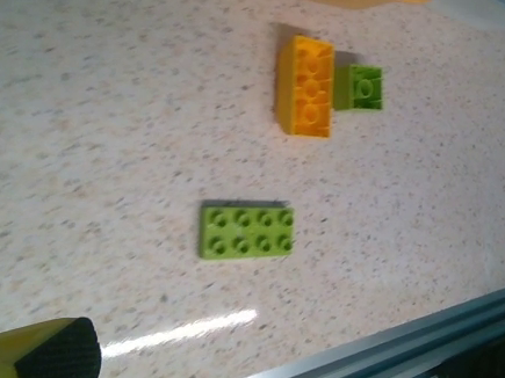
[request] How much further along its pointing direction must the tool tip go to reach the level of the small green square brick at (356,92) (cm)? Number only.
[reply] 24.3
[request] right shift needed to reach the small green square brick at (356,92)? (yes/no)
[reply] yes
